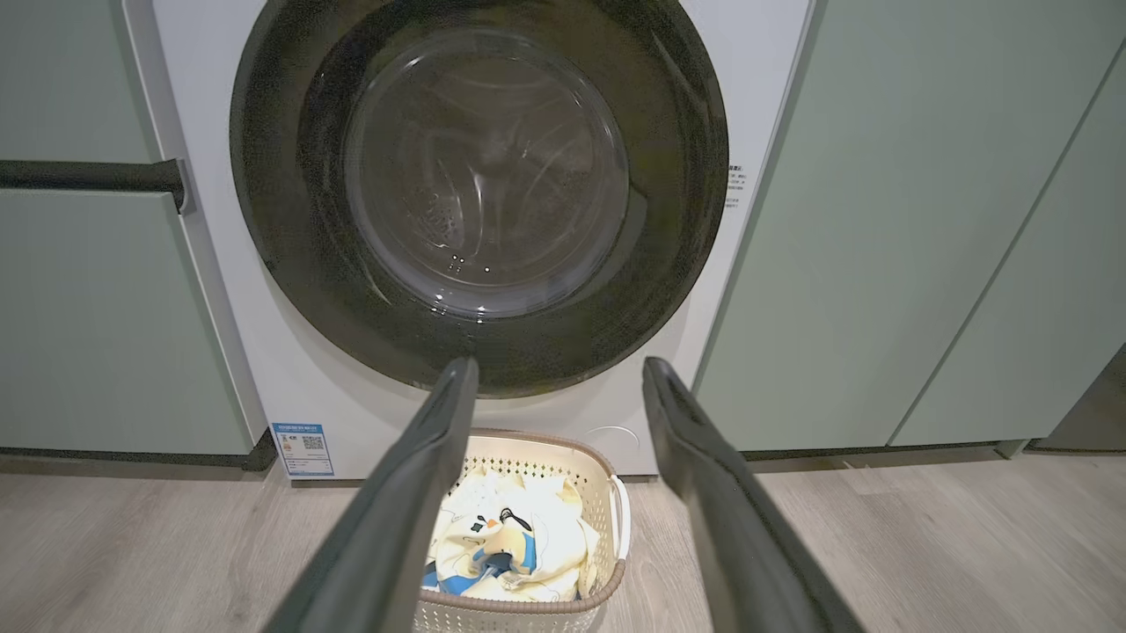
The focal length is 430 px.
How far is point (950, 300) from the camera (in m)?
0.61
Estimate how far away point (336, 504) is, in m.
0.65
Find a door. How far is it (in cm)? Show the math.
Location: (291, 265)
Edge pixels: (237, 199), (726, 199)
Apparent span = 726 - 237 = 489 px
Real span ~ 47.5 cm
Distance = focal length * real span / apparent span = 430 * 47.5 / 489 = 41.8 cm
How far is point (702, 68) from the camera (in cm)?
37.8
